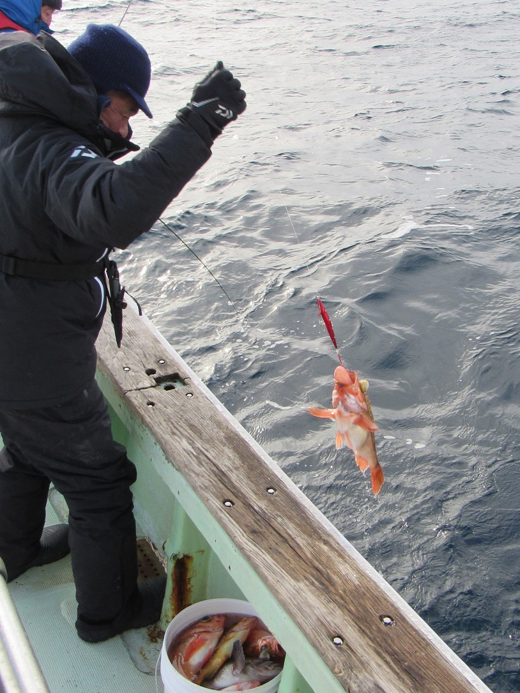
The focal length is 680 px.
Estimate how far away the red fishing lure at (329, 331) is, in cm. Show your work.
Endpoints: (316, 299), (343, 364)
Actual size: about 22.7 cm
Size in the image = sqrt((343 - 316)^2 + (364 - 299)^2) = 70 px
Distance = focal length * actual size / size in the image = 680 * 22.7 / 70 = 220.5 cm
